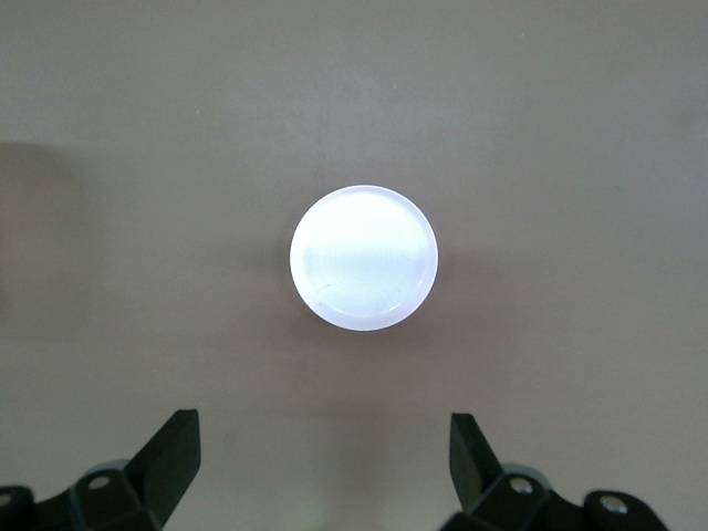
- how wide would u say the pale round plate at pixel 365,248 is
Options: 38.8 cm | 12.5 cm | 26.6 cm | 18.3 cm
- 18.3 cm
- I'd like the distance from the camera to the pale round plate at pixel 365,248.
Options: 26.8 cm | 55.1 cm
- 55.1 cm
